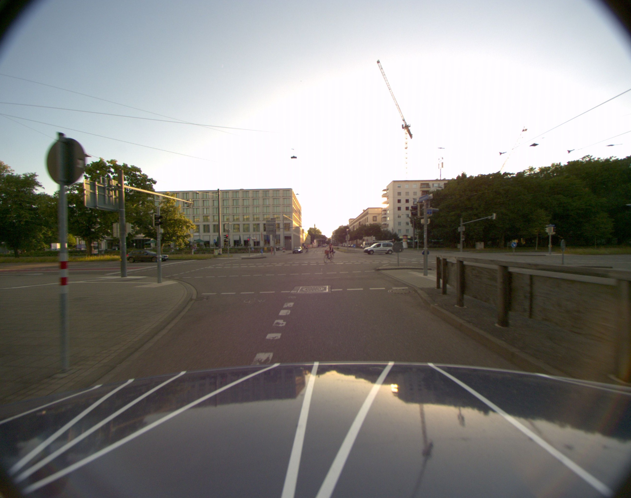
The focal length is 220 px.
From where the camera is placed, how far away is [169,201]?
3717 centimetres

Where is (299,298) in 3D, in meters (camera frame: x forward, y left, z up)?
(6.98, 0.55, -1.49)

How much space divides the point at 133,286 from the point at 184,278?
304 cm

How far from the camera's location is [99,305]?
21.2 feet

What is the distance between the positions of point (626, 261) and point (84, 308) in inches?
1347

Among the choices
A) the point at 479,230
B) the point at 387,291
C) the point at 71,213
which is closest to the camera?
the point at 387,291

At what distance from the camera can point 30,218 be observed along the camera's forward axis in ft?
125

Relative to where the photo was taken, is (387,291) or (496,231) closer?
(387,291)

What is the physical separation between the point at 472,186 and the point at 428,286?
158 ft

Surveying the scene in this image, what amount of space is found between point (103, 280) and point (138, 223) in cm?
3003

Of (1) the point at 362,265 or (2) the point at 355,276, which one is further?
(1) the point at 362,265

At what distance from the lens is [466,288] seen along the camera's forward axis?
4.43m

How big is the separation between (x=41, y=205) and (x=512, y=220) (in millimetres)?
91700

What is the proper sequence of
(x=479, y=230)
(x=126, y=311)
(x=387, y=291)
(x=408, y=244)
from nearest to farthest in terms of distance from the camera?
1. (x=126, y=311)
2. (x=387, y=291)
3. (x=479, y=230)
4. (x=408, y=244)

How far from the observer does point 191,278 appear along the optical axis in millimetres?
12338

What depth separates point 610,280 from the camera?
355 inches

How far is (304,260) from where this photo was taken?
904 inches

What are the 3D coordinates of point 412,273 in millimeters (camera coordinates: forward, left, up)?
(11298, -4857, -1101)

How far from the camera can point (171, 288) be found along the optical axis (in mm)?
9695

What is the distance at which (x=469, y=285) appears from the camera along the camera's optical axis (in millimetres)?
4358

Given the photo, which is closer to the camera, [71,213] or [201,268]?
[201,268]

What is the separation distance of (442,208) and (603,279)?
41475mm

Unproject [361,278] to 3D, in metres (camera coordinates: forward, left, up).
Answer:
(10.40, -2.09, -1.28)
